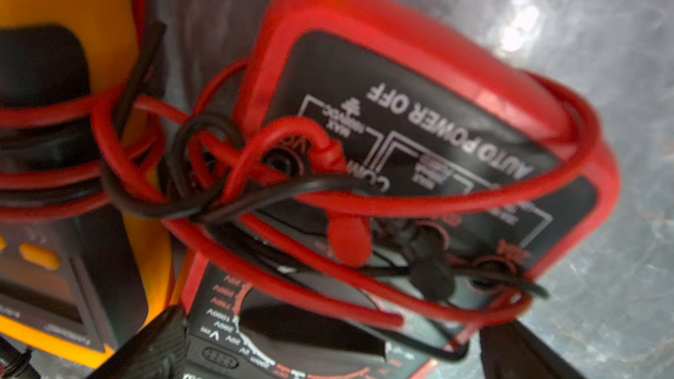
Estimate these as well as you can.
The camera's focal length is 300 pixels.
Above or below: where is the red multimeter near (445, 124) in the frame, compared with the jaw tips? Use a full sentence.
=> The red multimeter near (445, 124) appears above the jaw tips in the frame.
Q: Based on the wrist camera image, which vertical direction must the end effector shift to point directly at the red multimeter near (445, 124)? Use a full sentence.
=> For the jaws to point directly at the red multimeter near (445, 124), the camera frame direction is up.
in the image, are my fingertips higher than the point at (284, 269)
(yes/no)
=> No.
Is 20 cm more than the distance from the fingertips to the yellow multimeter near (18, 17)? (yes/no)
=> yes
